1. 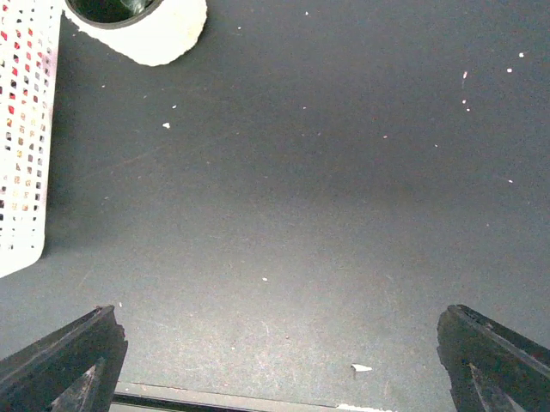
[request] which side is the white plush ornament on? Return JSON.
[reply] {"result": "left"}
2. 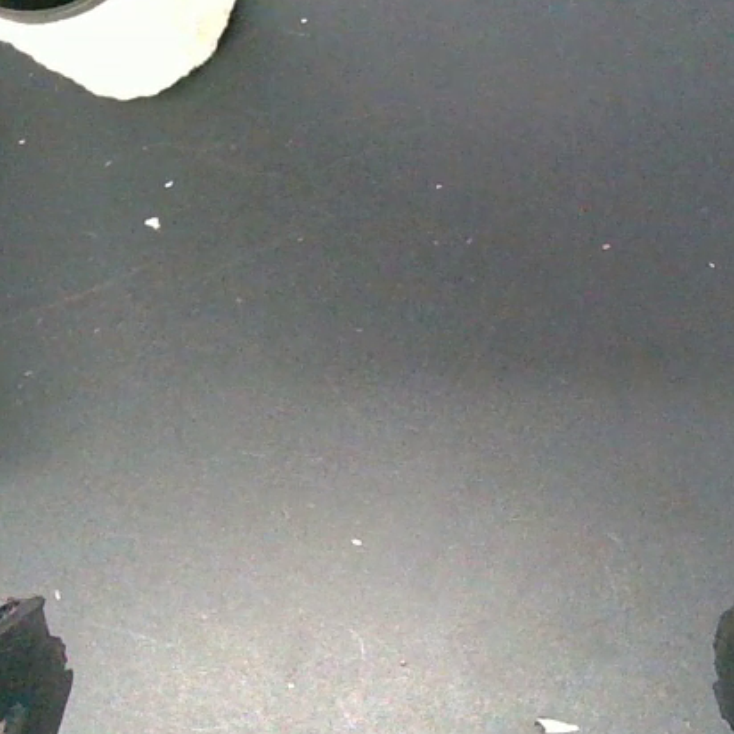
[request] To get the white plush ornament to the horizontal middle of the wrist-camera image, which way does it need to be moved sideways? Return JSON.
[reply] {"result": "right"}
